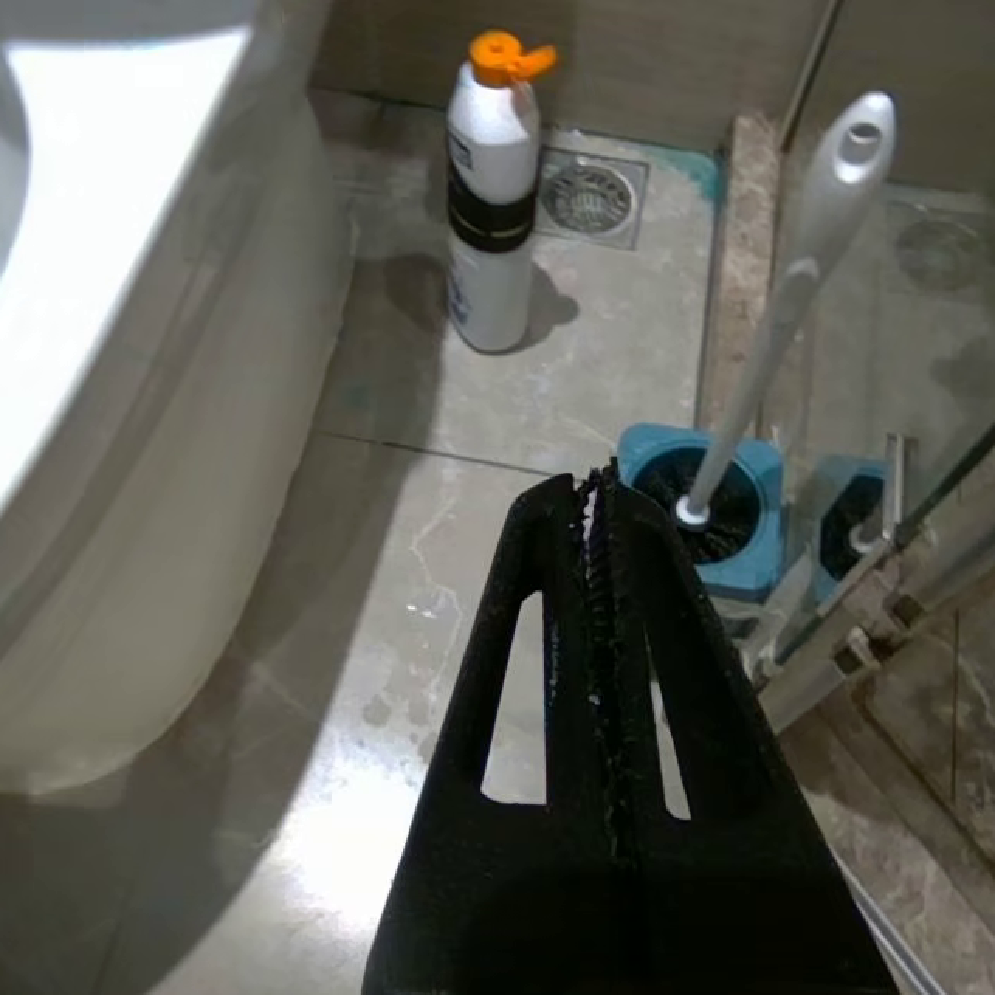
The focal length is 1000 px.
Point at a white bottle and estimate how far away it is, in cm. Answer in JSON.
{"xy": [490, 113], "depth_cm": 62.8}
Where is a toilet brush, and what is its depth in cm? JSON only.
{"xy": [710, 485], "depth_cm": 56.1}
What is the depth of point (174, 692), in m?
0.69
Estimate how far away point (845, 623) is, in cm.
45.9
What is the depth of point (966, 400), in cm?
35.8
